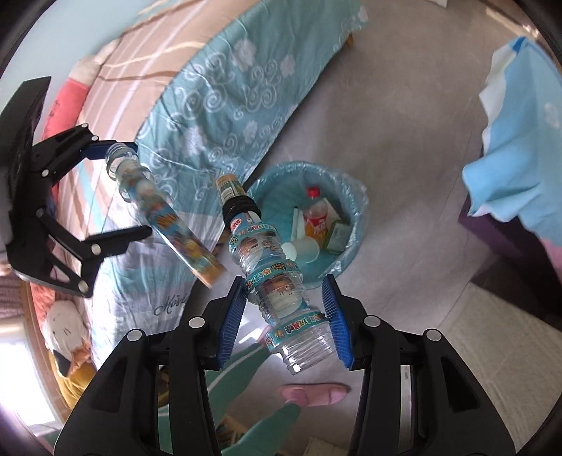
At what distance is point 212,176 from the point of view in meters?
0.483

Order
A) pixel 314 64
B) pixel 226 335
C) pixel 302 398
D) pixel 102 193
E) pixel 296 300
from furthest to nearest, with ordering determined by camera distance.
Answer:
1. pixel 302 398
2. pixel 314 64
3. pixel 102 193
4. pixel 296 300
5. pixel 226 335

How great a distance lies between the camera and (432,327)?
0.502m

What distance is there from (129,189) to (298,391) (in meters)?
0.829

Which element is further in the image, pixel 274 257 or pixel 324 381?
pixel 324 381

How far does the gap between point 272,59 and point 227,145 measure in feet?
0.790

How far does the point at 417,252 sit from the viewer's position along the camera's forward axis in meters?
0.540

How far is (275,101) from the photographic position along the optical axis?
1.590 ft

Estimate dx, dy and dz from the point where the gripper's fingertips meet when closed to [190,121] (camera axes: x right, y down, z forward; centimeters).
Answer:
(-18.0, -24.0, 21.6)

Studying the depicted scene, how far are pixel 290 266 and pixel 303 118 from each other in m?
0.689

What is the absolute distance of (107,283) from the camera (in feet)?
1.261

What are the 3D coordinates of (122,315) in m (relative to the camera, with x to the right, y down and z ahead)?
(-0.439, 0.239, 0.425)

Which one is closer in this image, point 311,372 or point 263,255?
point 263,255

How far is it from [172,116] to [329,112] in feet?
1.693

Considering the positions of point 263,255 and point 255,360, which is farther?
point 255,360

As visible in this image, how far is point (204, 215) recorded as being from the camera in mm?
537

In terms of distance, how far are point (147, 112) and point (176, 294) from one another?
1.751 ft

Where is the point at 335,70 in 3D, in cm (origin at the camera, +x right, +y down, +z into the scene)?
(18.9, -58.9, 63.0)

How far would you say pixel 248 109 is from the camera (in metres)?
0.436

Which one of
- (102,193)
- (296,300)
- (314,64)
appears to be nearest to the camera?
(296,300)

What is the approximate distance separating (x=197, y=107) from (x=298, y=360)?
1.387 ft

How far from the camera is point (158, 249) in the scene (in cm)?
45.1

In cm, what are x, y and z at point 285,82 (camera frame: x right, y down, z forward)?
(0.3, -38.3, 47.4)

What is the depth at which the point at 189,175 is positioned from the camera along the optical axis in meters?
0.421

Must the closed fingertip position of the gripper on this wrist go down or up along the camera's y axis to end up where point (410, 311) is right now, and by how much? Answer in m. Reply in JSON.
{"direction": "down", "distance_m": 0.217}

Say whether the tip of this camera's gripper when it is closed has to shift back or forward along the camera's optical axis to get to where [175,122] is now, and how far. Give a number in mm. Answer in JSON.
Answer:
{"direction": "forward", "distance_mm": 197}

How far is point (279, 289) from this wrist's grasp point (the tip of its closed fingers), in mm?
23
